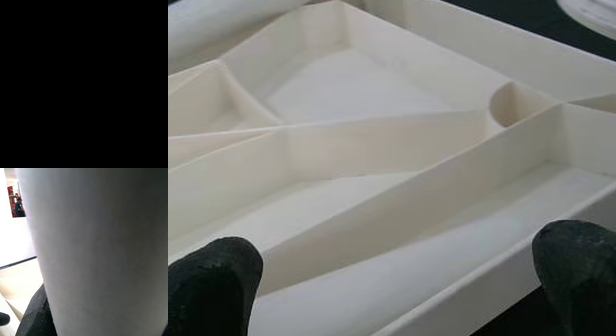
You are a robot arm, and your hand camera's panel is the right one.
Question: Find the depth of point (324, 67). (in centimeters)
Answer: 30.4

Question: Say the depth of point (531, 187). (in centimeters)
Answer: 18.9

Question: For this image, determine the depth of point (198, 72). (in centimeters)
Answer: 26.5

